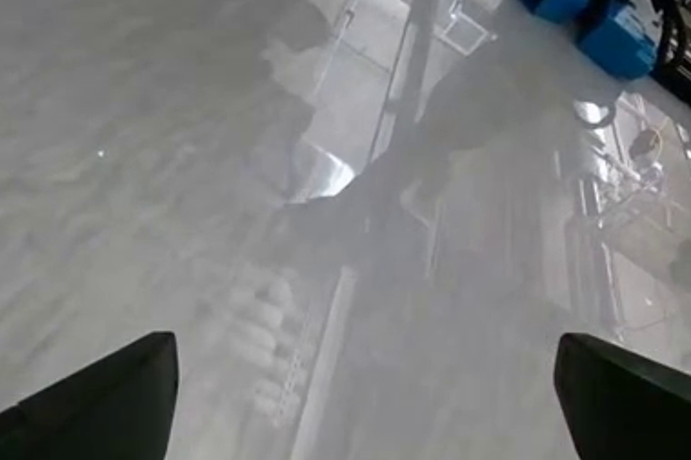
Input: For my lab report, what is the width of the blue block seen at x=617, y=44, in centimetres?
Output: 5.6 centimetres or so.
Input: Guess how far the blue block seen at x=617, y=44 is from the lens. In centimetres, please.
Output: The depth is 46.6 centimetres.
